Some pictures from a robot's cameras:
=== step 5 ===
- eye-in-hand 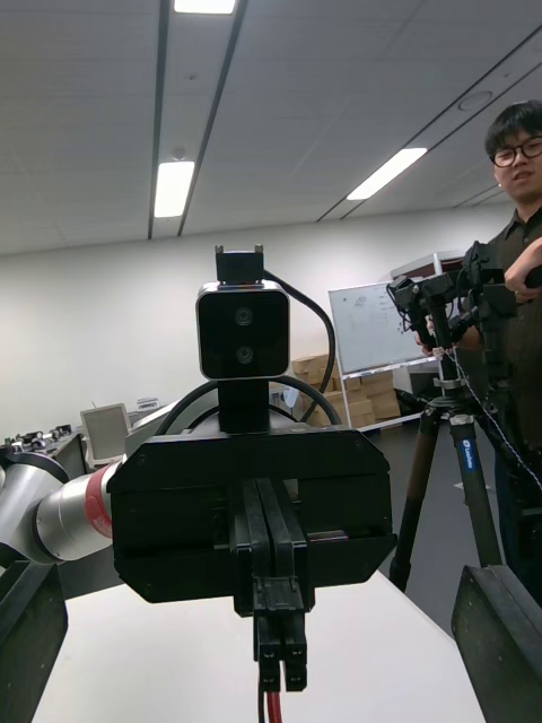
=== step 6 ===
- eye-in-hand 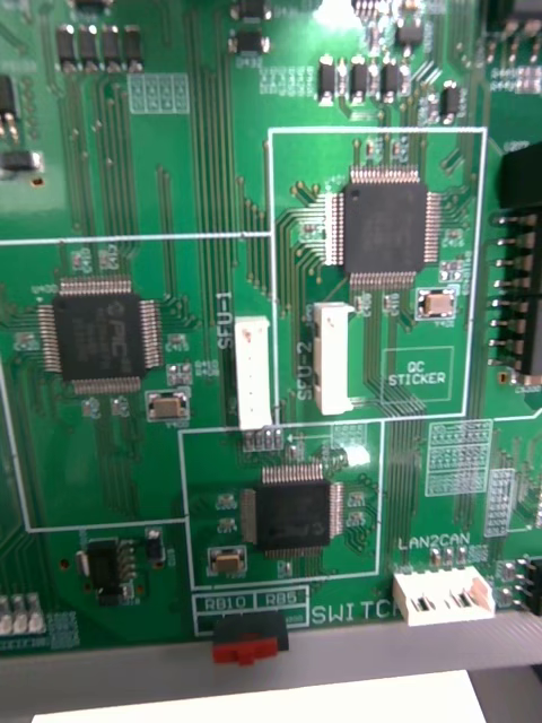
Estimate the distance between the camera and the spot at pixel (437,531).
0.06m.
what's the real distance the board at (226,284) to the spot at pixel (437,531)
0.05m.
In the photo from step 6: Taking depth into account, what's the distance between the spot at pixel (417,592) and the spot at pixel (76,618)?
0.05m.
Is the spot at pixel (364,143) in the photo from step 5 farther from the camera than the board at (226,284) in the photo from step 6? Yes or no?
Yes.
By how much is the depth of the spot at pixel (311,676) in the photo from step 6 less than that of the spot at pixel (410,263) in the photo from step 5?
5.28m.
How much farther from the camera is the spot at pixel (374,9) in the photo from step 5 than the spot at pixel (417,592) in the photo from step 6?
2.25m.
